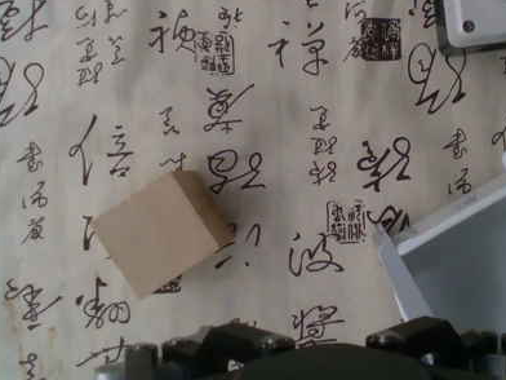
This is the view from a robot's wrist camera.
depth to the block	34.4 cm.
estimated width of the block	7.0 cm.
